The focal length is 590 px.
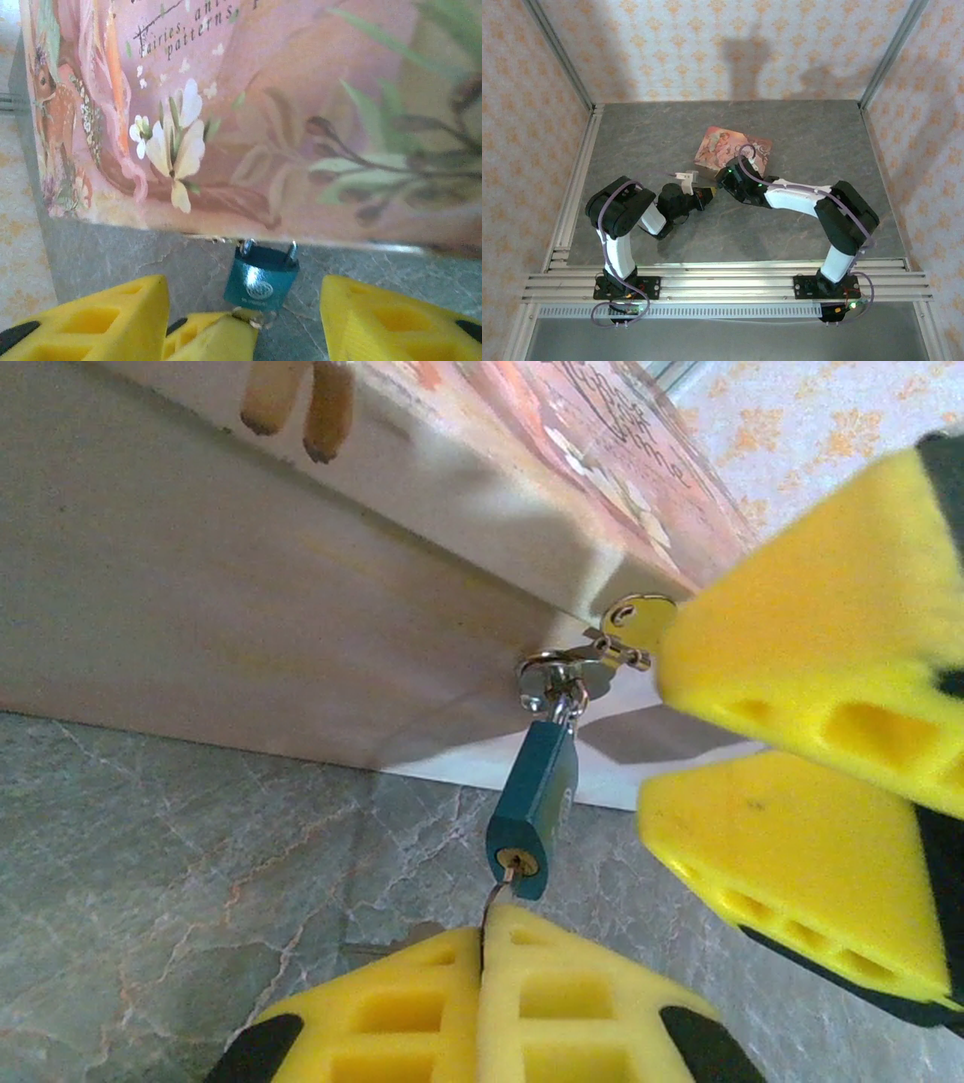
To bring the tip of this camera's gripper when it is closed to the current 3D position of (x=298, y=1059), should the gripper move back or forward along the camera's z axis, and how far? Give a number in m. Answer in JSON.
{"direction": "back", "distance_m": 0.037}

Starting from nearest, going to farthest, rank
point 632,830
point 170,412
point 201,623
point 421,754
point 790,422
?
point 170,412 → point 201,623 → point 421,754 → point 632,830 → point 790,422

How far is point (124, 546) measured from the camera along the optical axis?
76 millimetres

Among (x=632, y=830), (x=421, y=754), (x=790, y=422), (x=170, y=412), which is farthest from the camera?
(x=790, y=422)

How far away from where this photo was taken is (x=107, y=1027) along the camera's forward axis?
91 millimetres

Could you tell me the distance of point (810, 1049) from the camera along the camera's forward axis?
0.227 m

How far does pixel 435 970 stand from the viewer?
2.89 inches

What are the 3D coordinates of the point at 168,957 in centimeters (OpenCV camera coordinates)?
(-5.3, 4.0, 10.1)

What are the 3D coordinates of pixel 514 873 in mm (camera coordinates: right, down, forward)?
(7, 27, 106)

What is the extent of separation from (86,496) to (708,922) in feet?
0.756

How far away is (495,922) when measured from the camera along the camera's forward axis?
0.286ft

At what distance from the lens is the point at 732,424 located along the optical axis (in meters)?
0.677

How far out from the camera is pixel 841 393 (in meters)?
0.607

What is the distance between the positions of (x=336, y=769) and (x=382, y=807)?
0.048 ft

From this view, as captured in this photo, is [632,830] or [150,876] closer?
[150,876]

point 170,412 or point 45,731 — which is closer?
point 170,412

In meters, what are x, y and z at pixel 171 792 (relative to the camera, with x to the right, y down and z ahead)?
(-0.059, 0.014, 0.116)

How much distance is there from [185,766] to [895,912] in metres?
0.131

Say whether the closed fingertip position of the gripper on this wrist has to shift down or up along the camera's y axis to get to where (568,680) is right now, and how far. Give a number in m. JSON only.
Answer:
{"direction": "up", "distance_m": 0.043}

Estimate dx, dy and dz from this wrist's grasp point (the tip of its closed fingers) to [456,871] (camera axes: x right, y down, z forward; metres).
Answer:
(-0.006, 0.004, 0.061)

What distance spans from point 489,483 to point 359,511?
18 mm

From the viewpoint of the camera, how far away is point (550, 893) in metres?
0.174

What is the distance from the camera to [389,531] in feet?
0.274

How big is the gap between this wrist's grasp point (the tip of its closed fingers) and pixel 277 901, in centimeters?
4.8

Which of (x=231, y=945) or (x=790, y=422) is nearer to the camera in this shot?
(x=231, y=945)

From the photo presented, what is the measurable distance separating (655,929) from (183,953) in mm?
152

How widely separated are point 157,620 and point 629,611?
0.258 feet
